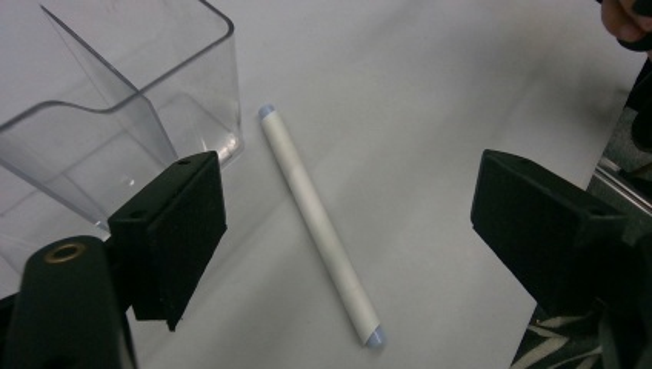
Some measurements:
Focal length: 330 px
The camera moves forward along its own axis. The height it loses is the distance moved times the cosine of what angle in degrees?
25

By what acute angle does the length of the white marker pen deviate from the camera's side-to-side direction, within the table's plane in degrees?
64

